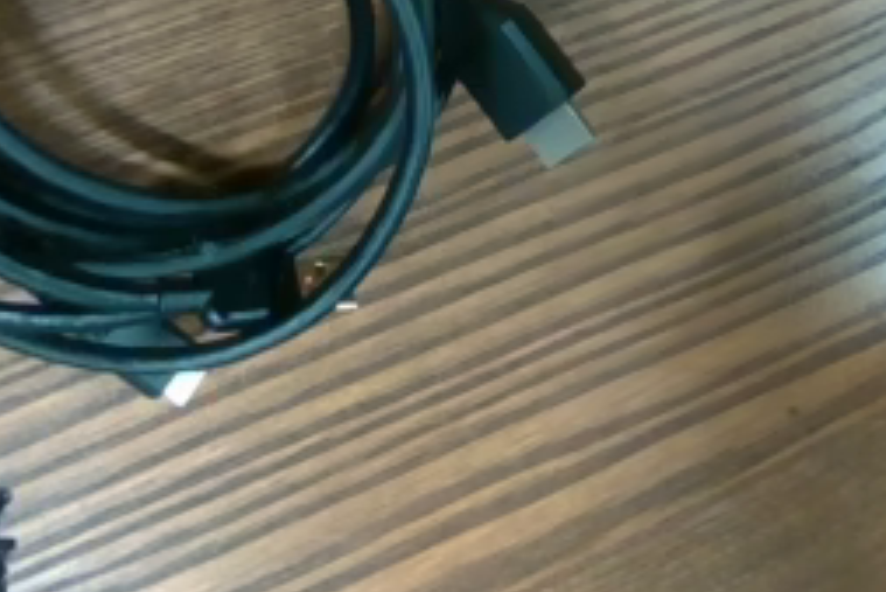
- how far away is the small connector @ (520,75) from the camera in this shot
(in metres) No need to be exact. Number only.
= 0.23
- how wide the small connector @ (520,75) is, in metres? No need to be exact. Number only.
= 0.02
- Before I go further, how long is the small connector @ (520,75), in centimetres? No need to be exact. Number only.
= 4
